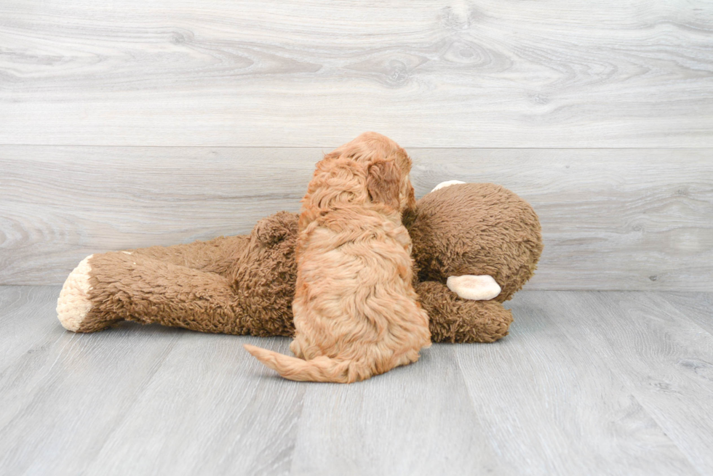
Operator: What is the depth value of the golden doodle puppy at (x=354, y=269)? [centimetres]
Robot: I'd estimate 87.2 cm.
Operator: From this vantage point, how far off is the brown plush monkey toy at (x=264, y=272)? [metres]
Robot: I'd say 0.962 m.
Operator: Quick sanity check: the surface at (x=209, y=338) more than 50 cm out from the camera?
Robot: Yes
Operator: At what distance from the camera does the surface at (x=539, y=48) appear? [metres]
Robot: About 1.088 m from the camera.
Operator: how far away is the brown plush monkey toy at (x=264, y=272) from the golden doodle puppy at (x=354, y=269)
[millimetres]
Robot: About 138 mm apart.
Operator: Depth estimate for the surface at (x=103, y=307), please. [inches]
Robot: 38.1 in, roughly.
